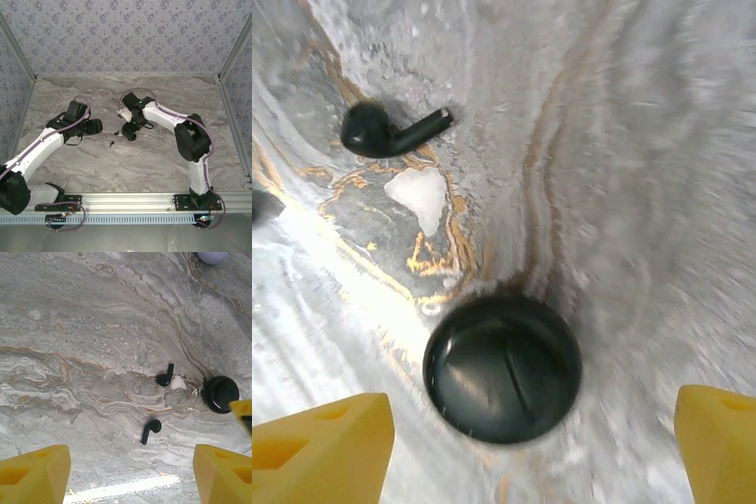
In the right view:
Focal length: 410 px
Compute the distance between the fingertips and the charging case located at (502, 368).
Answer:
0.026 m.
